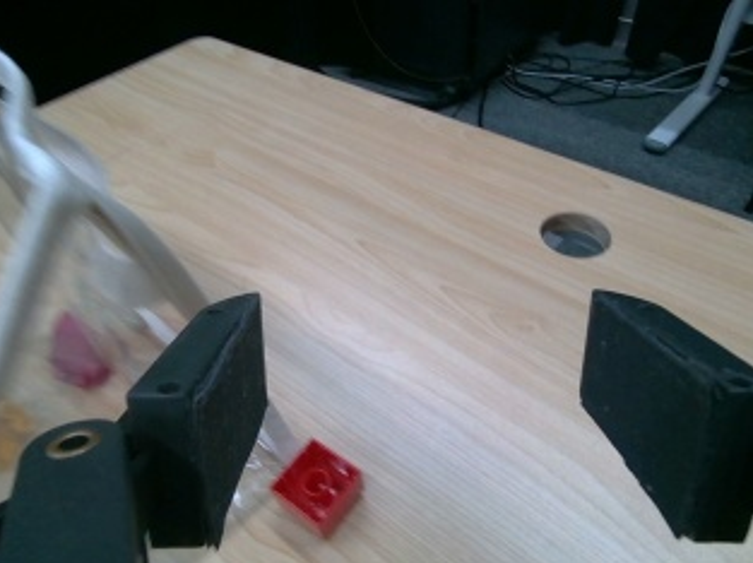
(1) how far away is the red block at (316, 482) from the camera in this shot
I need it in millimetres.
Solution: 249
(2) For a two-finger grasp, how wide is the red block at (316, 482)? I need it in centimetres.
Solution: 3.5
